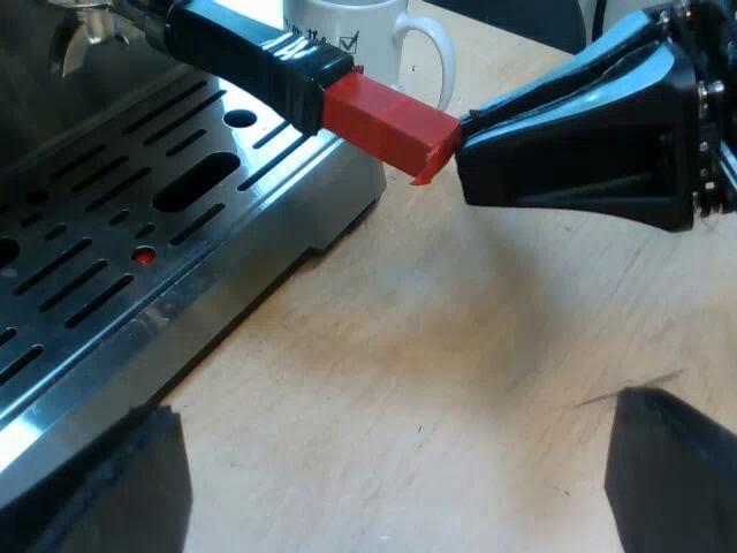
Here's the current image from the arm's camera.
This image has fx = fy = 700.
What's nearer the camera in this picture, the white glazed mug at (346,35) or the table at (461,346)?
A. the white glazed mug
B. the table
B
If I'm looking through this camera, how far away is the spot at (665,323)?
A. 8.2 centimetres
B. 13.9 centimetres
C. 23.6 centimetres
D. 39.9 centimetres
D
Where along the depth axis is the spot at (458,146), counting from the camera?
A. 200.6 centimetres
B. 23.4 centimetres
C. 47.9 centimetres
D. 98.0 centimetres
B
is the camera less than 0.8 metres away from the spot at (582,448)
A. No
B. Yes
B
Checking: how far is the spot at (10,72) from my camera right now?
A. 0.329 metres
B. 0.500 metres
A
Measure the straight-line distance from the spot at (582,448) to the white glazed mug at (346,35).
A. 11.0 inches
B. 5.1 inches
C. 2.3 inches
A
